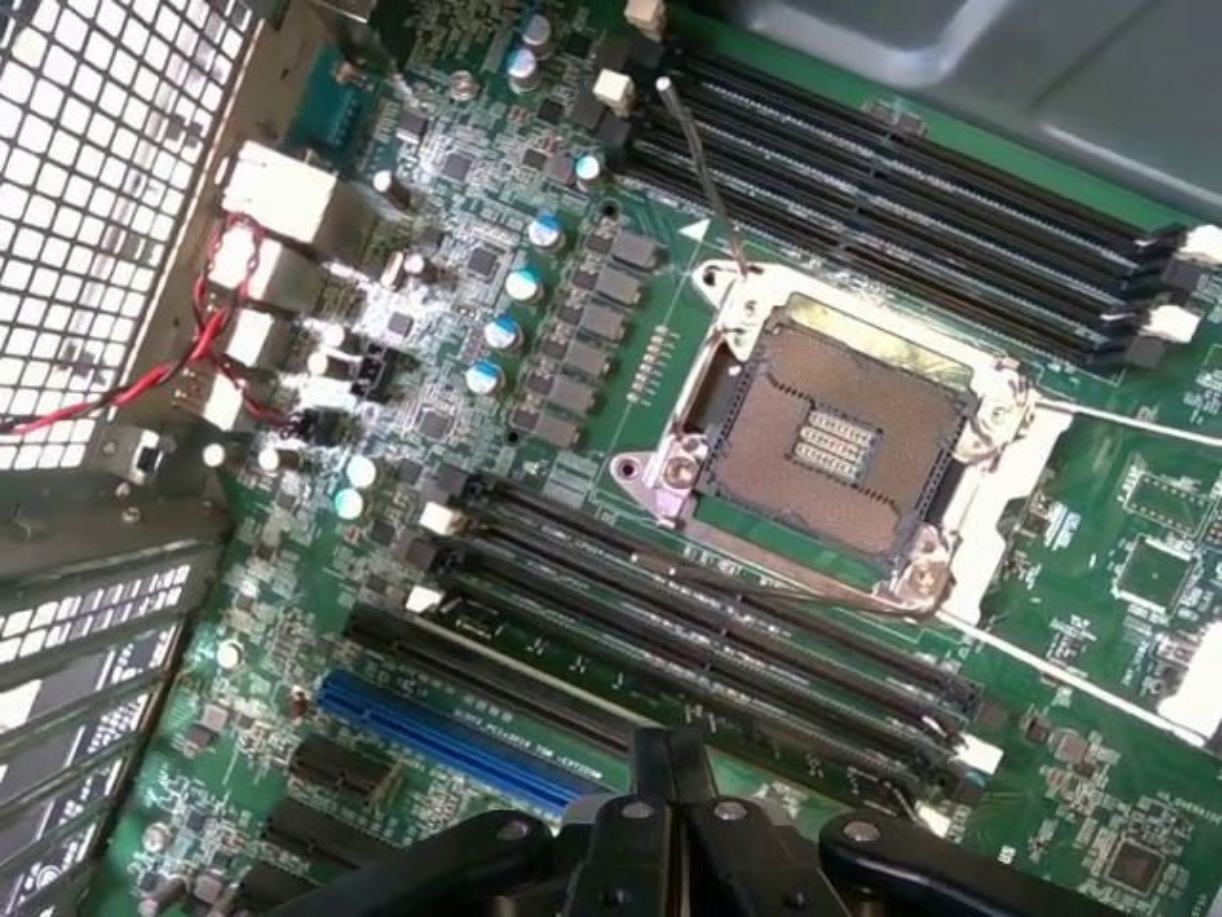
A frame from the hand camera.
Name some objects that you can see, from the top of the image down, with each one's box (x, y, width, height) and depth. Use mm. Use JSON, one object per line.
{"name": "green motherboard", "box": [86, 0, 1136, 917], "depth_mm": 199}
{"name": "cylindrical capacitor", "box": [521, 13, 35, 48], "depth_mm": 193}
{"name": "cylindrical capacitor", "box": [506, 48, 36, 46], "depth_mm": 195}
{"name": "black PCIe slot", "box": [680, 53, 487, 211], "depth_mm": 192}
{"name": "cylindrical capacitor", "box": [575, 153, 30, 38], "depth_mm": 194}
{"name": "cylindrical capacitor", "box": [370, 170, 42, 40], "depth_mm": 194}
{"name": "cylindrical capacitor", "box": [527, 212, 38, 40], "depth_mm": 195}
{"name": "cylindrical capacitor", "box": [504, 267, 38, 37], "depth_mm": 196}
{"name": "cylindrical capacitor", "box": [483, 315, 40, 37], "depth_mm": 197}
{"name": "cylindrical capacitor", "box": [307, 352, 46, 28], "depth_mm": 197}
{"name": "cylindrical capacitor", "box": [466, 361, 38, 34], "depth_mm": 197}
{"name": "cylindrical capacitor", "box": [258, 447, 46, 27], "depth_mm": 198}
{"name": "black PCIe slot", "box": [485, 518, 477, 229], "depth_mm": 198}
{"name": "black PCIe slot", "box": [456, 581, 468, 229], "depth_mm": 199}
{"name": "black PCIe slot", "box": [344, 606, 290, 149], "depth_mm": 200}
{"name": "blue PCIe slot", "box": [317, 671, 290, 145], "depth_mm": 201}
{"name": "black RAM slot", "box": [288, 734, 103, 68], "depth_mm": 203}
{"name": "black RAM slot", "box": [262, 799, 137, 70], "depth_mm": 205}

